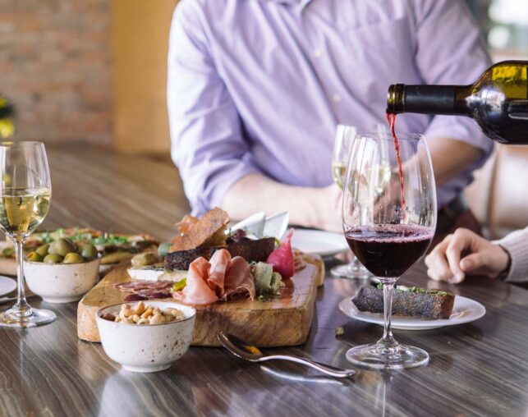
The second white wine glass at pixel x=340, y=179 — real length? Roughly 0.7ft.
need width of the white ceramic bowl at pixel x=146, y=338 Roughly 0.3ft.
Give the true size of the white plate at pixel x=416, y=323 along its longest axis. Roughly 0.5ft.
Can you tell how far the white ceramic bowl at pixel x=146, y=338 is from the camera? Roughly 3.8ft.
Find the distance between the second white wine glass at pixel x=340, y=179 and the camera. Roughly 5.7ft.
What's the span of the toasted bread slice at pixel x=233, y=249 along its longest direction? Roughly 0.4ft.
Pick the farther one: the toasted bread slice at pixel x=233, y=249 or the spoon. The toasted bread slice.
